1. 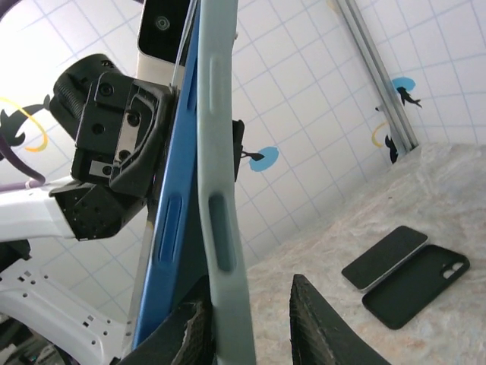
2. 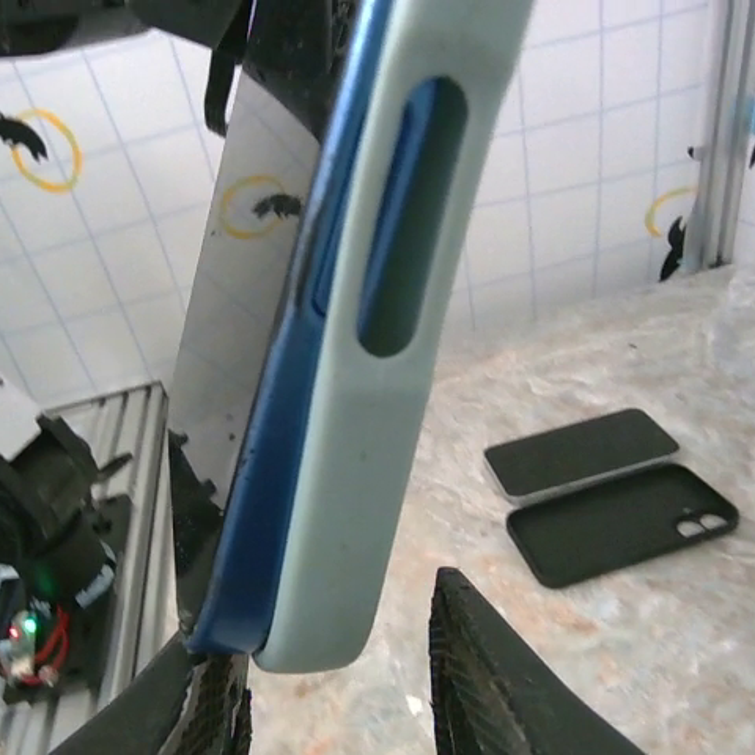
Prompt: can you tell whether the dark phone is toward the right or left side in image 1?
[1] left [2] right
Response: 2

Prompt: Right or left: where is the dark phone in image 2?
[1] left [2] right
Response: 2

